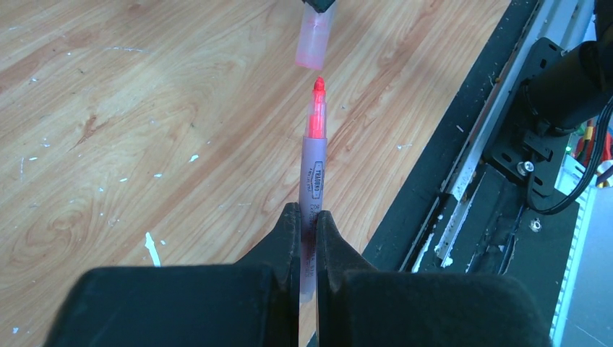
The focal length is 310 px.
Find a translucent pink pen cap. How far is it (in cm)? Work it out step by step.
Position in the image: (314, 43)
Edge pixels: (300, 31), (328, 36)
Size in the image = sqrt((328 - 300)^2 + (36 - 31)^2) = 28 px
Actual size ≈ 1.2 cm
Distance = focal length * actual size / size in the image = 310 * 1.2 / 28 = 13.3 cm
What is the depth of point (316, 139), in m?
0.136
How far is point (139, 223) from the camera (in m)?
0.197
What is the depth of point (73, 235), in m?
0.186
